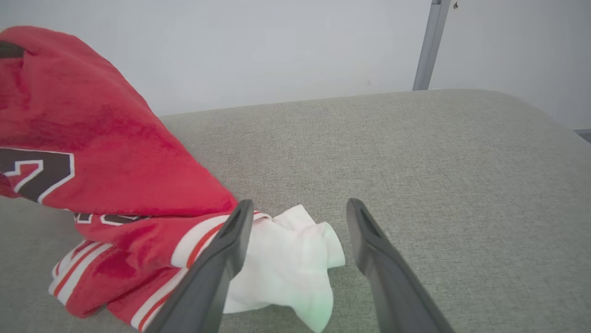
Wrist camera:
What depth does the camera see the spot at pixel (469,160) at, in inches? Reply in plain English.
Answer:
Relative to the camera, the spot at pixel (469,160) sits at a depth of 9.1 in.
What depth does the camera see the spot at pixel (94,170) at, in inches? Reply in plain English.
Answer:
Relative to the camera, the spot at pixel (94,170) sits at a depth of 6.8 in.
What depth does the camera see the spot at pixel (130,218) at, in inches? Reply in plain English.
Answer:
Relative to the camera, the spot at pixel (130,218) sits at a depth of 6.5 in.
